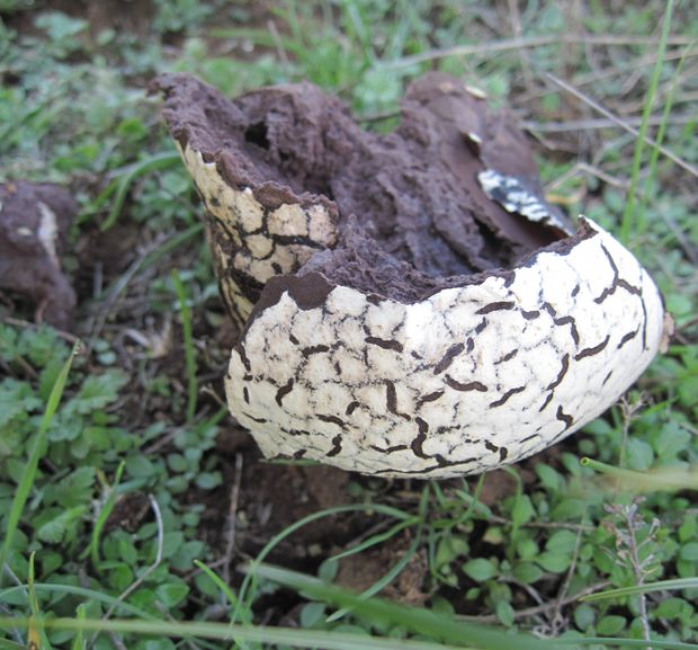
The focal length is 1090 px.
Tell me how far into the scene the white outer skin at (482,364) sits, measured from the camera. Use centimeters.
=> 20.9 centimeters.
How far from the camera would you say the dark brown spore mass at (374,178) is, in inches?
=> 9.8 inches.
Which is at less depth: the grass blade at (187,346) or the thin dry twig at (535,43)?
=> The grass blade.
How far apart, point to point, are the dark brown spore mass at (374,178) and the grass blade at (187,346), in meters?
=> 0.061 meters.
